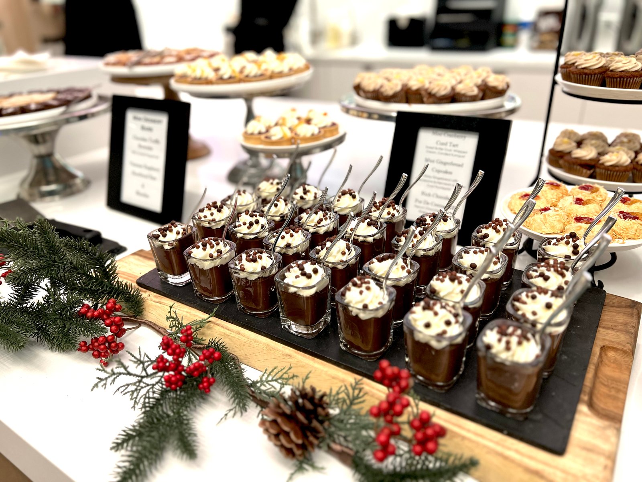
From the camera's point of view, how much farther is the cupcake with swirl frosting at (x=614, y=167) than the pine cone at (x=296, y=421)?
The cupcake with swirl frosting at (x=614, y=167) is farther by 239 millimeters.
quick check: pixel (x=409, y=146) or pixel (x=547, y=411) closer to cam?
Pixel (x=547, y=411), I think.
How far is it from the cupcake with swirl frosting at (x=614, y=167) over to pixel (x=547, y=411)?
It's about 370 millimeters.
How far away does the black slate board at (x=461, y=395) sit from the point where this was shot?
About 559 millimeters from the camera.
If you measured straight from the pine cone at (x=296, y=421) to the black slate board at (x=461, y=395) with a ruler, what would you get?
I'd say 141 millimeters.
